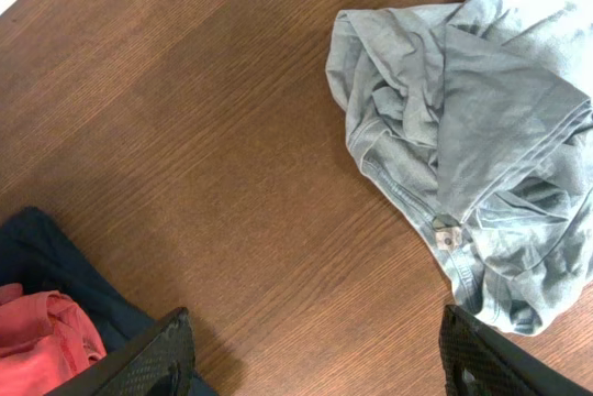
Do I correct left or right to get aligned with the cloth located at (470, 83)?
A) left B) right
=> B)
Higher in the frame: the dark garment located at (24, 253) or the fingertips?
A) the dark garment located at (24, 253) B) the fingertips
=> A)
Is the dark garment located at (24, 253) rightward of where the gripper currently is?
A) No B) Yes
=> A)
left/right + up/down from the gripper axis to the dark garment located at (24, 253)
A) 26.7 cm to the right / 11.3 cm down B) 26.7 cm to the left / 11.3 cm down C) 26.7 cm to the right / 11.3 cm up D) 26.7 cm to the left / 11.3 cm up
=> B)
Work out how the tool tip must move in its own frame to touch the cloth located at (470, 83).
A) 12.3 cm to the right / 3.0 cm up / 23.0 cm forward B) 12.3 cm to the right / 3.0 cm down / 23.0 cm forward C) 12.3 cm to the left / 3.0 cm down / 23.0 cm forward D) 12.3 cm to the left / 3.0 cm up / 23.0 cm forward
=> A)
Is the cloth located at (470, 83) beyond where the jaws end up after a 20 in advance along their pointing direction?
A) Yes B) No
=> B)
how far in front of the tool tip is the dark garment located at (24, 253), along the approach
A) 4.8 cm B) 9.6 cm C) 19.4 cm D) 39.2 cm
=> C)
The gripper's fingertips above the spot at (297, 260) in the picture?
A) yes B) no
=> B)
